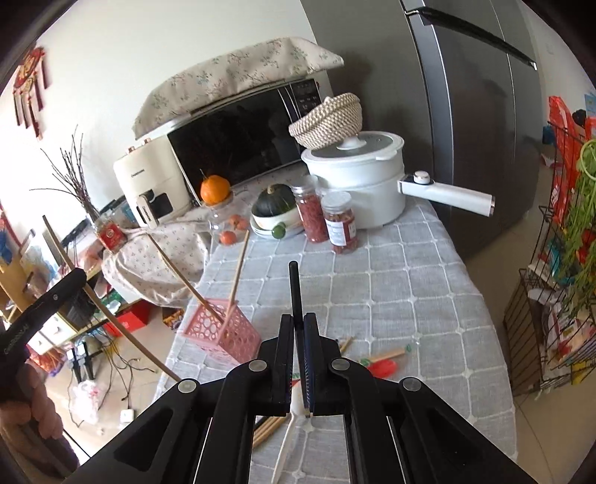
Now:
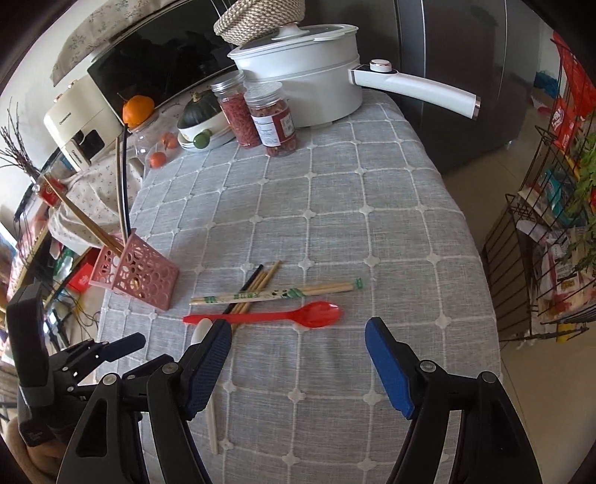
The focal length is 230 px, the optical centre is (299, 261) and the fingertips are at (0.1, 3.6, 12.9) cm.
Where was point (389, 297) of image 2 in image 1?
[429, 360]
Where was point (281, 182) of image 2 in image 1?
[347, 276]
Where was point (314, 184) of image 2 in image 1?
[373, 279]
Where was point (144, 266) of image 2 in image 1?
[239, 331]
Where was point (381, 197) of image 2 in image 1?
[423, 289]
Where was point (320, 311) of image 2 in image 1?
[384, 366]
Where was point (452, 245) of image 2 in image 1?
[473, 320]
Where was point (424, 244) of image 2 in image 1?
[453, 321]
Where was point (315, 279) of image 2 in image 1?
[378, 350]
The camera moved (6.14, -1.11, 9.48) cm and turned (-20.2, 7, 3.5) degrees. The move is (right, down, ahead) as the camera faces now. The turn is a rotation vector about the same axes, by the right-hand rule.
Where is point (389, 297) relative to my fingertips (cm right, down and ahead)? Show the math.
Same point in image 1: (429, 360)
Lens distortion: too large to triangulate
Depth ≈ 21.5 cm
Right of the camera ≈ 8.9 cm
Down from the camera ≈ 3.6 cm
From the fingertips = (right, down, depth) − fingertips = (8.9, 3.6, 21.5) − (0.1, 3.6, 12.9) = (8.8, 0.0, 8.6) cm
Between the fingers? no
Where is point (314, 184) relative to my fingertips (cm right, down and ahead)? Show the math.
Same point in image 1: (373, 279)
Lens distortion: too large to triangulate
Depth ≈ 30.3 cm
Right of the camera ≈ 2.1 cm
Down from the camera ≈ -10.6 cm
From the fingertips = (right, down, depth) − fingertips = (2.1, -10.6, 30.3) − (0.1, 3.6, 12.9) = (2.0, -14.2, 17.4) cm
Between the fingers? no
